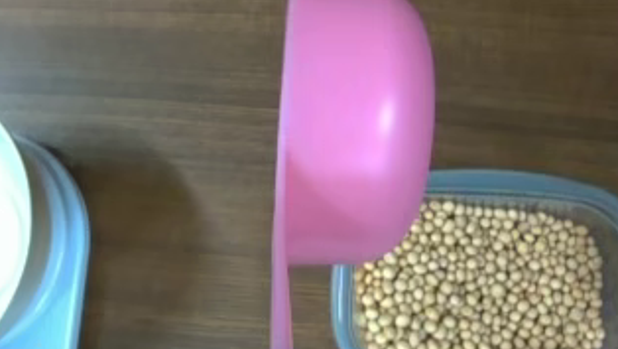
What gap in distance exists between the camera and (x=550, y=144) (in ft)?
1.355

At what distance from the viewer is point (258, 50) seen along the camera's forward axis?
0.438 metres

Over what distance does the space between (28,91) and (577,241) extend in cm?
37.1

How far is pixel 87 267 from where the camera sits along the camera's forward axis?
408mm

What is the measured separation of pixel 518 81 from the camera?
1.387 ft

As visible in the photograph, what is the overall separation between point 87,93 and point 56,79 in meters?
0.027

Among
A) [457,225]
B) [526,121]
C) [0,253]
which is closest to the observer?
[457,225]

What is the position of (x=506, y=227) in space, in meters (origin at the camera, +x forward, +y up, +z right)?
(0.361, -0.030, 0.110)

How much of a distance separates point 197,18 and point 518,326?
0.288 m

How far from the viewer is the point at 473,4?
43.5cm

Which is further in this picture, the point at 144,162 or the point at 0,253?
the point at 144,162

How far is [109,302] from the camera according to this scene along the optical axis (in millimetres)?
410

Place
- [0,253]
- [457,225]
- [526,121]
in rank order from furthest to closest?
1. [526,121]
2. [0,253]
3. [457,225]

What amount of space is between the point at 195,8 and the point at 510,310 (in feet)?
0.937

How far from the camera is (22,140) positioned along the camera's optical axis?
0.425 m

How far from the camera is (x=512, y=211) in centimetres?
36.2

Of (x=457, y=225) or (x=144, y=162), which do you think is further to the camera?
(x=144, y=162)

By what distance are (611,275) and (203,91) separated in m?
0.274

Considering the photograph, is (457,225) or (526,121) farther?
(526,121)

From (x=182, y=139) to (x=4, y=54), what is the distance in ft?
0.488

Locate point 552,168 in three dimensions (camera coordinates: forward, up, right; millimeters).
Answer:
(410, 4, 154)

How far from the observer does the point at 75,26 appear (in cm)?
45.1

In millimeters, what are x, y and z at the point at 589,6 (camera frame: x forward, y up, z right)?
(430, 112, 187)
